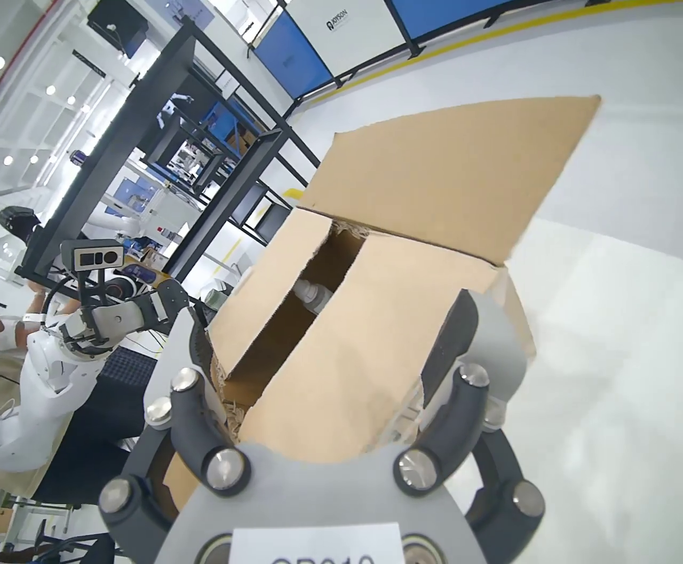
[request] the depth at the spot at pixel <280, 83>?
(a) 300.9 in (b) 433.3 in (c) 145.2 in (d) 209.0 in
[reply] (c)
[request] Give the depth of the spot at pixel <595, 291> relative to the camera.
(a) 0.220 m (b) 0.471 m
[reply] (a)
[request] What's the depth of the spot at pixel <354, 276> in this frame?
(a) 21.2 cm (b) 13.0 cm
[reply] (a)
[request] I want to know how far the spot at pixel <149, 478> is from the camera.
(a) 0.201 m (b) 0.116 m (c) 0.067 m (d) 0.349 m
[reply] (c)
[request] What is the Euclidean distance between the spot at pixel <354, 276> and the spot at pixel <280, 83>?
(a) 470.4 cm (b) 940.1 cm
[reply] (a)
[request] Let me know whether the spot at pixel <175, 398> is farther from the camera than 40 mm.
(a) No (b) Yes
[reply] (b)
